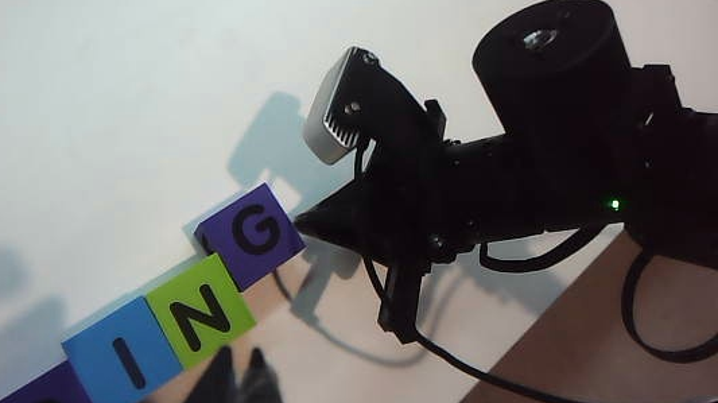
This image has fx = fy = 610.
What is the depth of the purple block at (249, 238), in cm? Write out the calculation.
Actual size ≈ 4.9 cm
Edges: (228, 205), (271, 270)
Size in the image = √((271 − 228)² + (270 − 205)²) = 78 px
Depth = focal length × actual size ÷ size in the image = 610 × 4.9 ÷ 78 = 38.3 cm
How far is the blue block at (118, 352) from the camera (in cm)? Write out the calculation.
Actual size ≈ 4.9 cm
Edges: (100, 321), (145, 396)
Size in the image = √((145 − 100)² + (396 − 321)²) = 87 px
Depth = focal length × actual size ÷ size in the image = 610 × 4.9 ÷ 87 = 34.4 cm
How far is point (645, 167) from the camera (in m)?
0.263
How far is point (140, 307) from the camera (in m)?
0.361
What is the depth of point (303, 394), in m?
0.415
